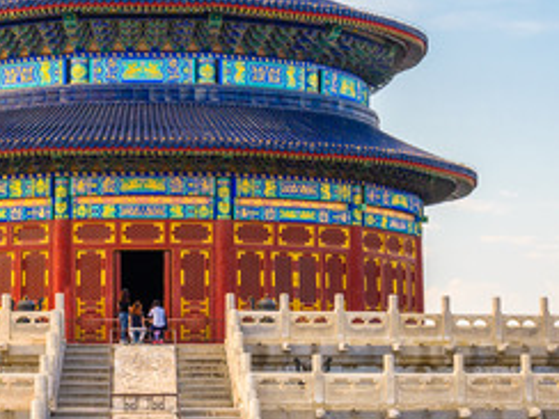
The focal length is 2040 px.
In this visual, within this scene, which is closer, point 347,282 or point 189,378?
point 189,378

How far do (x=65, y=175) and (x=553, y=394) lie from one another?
67.1ft

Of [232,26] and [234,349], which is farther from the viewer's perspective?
[232,26]

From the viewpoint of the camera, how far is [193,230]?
55.7 m

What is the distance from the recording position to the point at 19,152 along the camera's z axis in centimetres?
5423

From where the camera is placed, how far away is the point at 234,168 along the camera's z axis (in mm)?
55686

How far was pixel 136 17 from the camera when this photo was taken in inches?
2279

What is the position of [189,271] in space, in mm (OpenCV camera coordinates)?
(-2465, 1684, 55435)

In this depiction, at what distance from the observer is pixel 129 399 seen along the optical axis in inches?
1569

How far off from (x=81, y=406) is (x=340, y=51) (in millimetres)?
23623

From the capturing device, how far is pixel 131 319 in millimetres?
53028

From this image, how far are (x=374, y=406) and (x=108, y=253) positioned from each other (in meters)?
18.5

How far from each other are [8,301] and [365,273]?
1691cm

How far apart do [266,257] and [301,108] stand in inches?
214

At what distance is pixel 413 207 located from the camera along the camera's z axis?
201 feet

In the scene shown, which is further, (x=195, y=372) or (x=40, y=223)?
(x=40, y=223)

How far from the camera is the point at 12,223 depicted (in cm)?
5614

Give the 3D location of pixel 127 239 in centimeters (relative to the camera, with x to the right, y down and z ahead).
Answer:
(-417, 82, 5558)

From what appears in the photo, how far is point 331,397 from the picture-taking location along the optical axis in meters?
38.3

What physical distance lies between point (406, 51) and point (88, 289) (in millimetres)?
14155

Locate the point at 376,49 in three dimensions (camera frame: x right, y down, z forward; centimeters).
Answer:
(294, -486, 6187)
